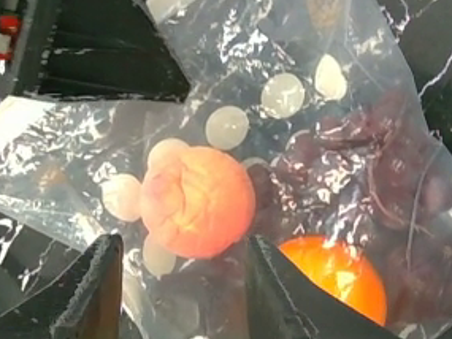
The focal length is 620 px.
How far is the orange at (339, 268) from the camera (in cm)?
33.0
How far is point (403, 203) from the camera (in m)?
0.344
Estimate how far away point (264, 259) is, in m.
0.124
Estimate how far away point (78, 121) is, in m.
0.318
